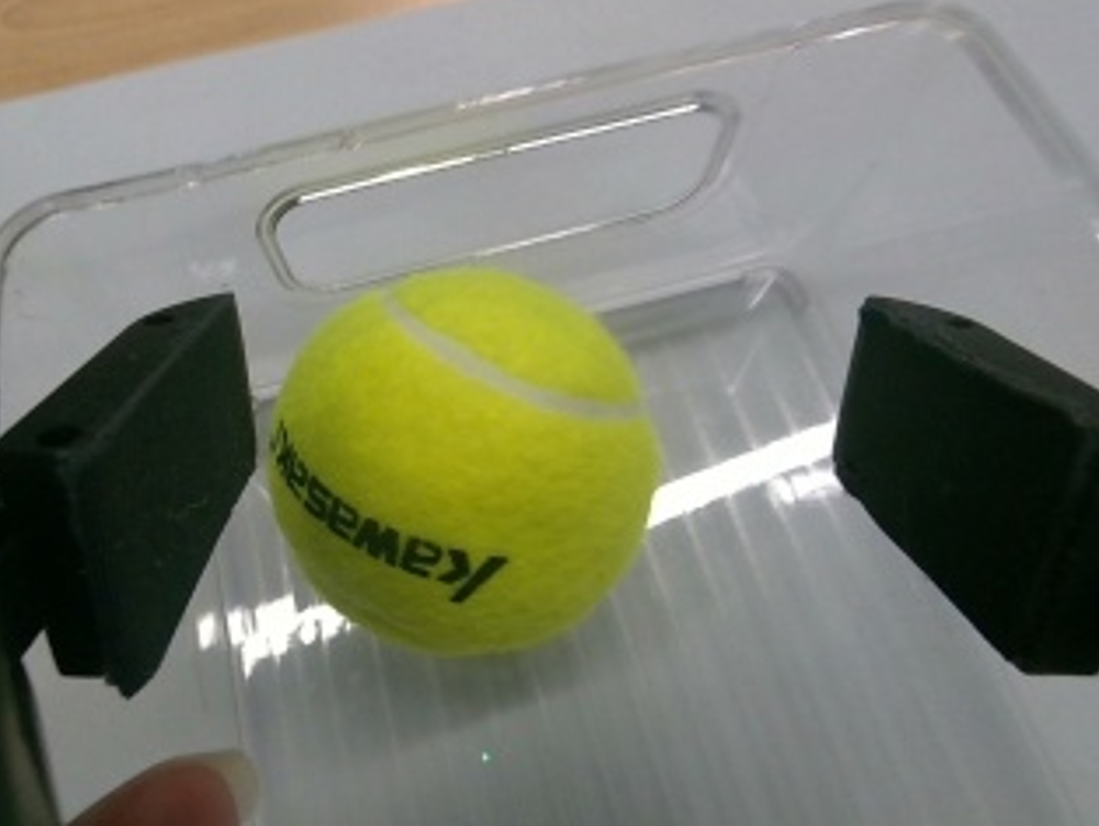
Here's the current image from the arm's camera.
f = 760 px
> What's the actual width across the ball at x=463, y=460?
5.6cm
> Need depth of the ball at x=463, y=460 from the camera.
10.5cm
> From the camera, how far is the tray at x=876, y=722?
14.9cm
